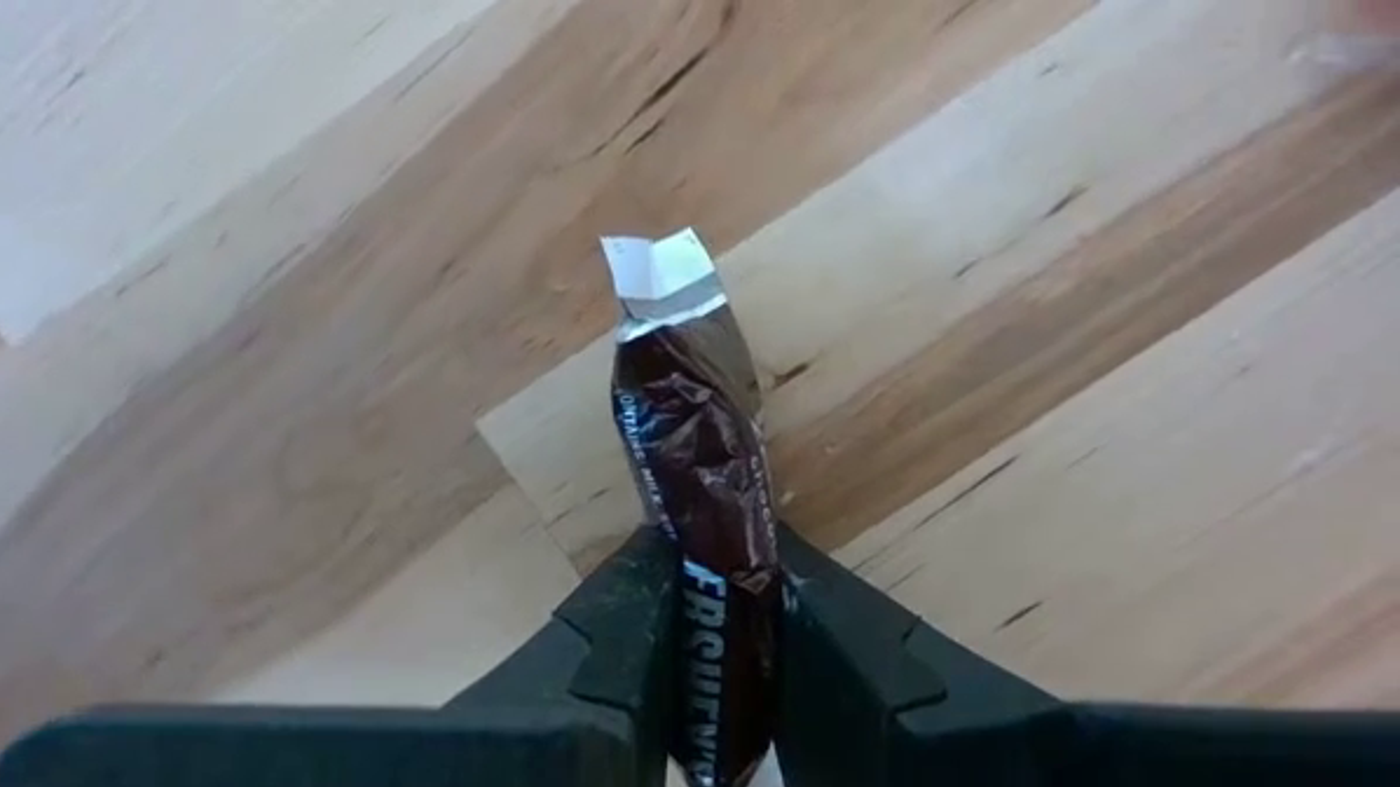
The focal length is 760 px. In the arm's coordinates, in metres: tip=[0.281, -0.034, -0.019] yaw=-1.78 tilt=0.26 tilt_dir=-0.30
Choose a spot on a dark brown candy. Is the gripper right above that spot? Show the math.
Dark brown candy: pixel (684, 371)
Where the gripper would land: (726, 560)
Gap right in the image: about -0.008 m
Gap up in the image: about 0.028 m
Image right, in the arm's axes = (cos(yaw), sin(yaw)) = (cos(-1.78), sin(-1.78)) = (-0.208, -0.978)
Image up, in the arm's axes = (-sin(yaw), cos(yaw)) = (0.978, -0.208)
Move = gap right * image right + gap up * image up = -0.008 * (-0.208, -0.978) + 0.028 * (0.978, -0.208) = (0.029, 0.002) m
Goal = tip + move = (0.281, -0.034) + (0.029, 0.002) = (0.310, -0.032) m
Length of the move = sqrt(0.029^2 + 0.002^2) = 0.029 m
Lined up (within 0.02 m)? 0.029 >= 0.02, so no
